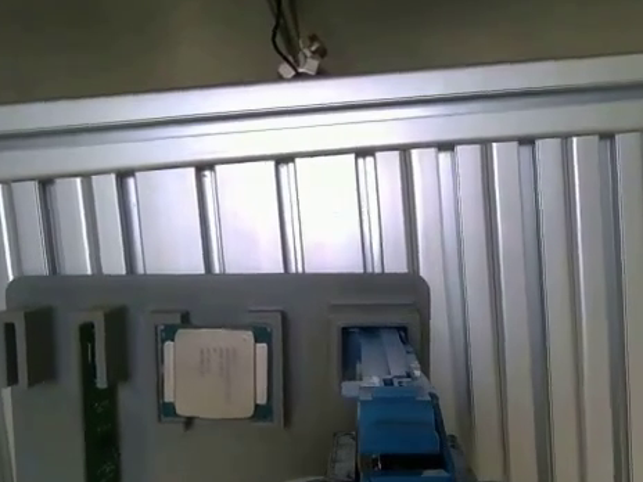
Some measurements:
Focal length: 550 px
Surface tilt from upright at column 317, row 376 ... 89 degrees
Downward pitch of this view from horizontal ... 87 degrees
